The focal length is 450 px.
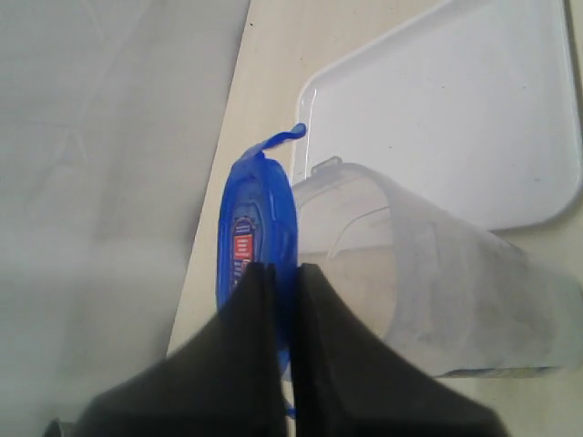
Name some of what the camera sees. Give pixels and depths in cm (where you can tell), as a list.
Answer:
- blue lid (248, 228)
- tray (455, 109): 33.0 cm
- clear container (428, 283)

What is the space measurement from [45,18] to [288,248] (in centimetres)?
51.4

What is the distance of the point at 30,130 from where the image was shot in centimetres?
49.5

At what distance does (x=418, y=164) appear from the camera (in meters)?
0.344

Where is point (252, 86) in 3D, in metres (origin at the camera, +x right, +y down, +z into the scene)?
(-0.049, -0.149, 0.600)

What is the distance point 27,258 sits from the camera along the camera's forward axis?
1.617 feet

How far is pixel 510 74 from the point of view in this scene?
0.303 meters

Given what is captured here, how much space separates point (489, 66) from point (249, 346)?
0.306 m

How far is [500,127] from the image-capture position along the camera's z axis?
0.979ft

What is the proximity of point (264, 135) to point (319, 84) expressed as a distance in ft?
0.335

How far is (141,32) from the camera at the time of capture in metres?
0.573

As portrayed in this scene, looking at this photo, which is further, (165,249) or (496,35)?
(165,249)

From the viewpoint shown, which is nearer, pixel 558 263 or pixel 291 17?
pixel 558 263

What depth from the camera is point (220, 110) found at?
25.30 inches

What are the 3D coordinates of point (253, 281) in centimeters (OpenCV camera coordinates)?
(-0.9, 2.0, 10.7)

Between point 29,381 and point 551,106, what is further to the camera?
point 29,381

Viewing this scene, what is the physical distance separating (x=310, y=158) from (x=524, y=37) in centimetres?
21.4

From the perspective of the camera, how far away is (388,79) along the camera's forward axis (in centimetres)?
39.4
